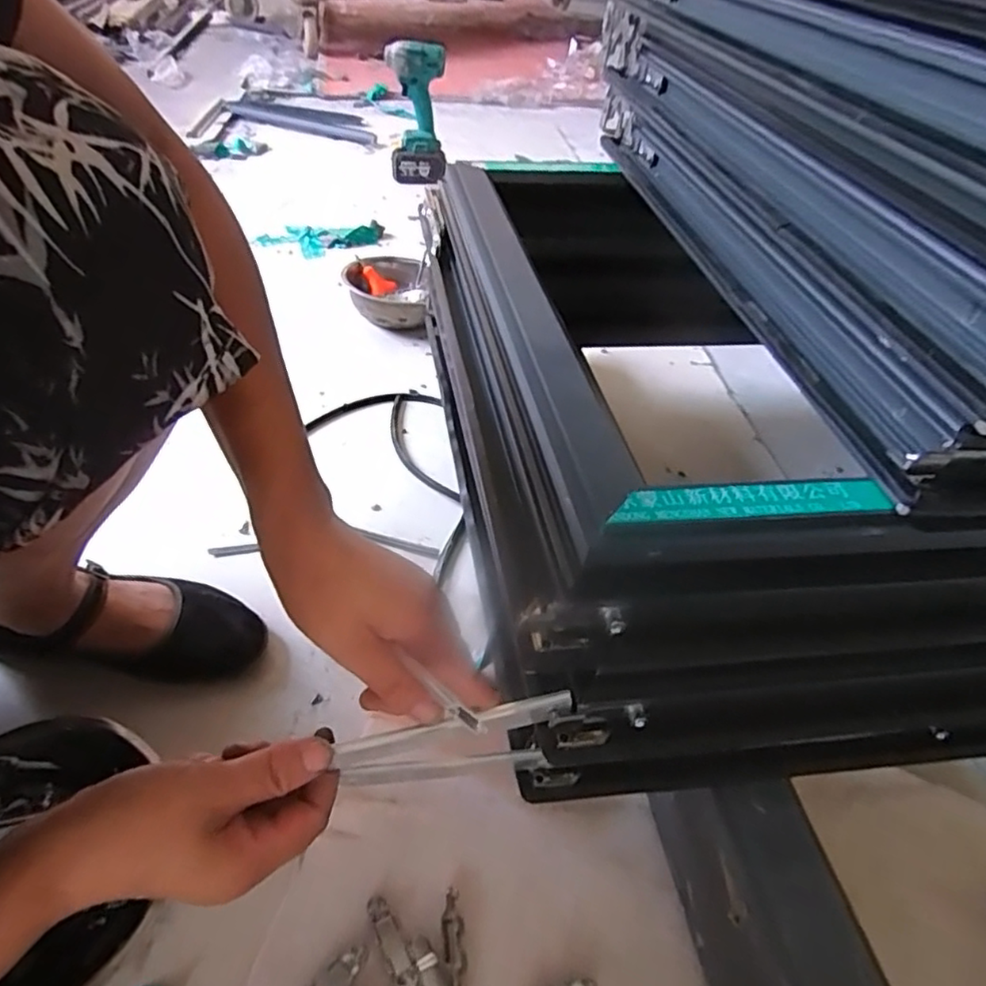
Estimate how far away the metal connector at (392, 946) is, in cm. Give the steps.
Endpoints: (373, 896), (411, 985)
Physical size ~ 6.3 cm
Apparent size = sqrt((411 - 373)**2 + (985 - 896)**2) = 97 px
Focal length ~ 620 px
Distance = focal length * physical size / apparent size = 620 * 6.3 / 97 = 40.3 cm
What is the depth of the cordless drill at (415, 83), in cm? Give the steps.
Endpoints: (413, 40), (415, 185)
Physical size ~ 31.7 cm
Apparent size = sqrt((415 - 413)**2 + (185 - 40)**2) = 145 px
Distance = focal length * physical size / apparent size = 620 * 31.7 / 145 = 135.5 cm
